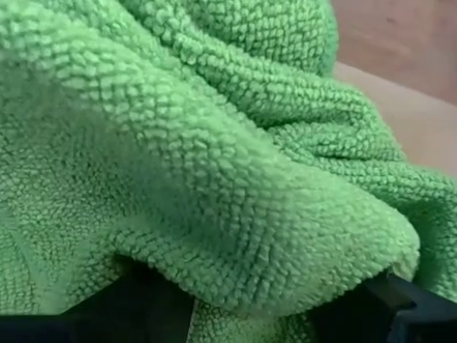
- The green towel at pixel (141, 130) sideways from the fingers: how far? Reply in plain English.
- Seen from the wrist camera, the green towel at pixel (141, 130) is offset from the fingertips by 0.025 meters to the left.
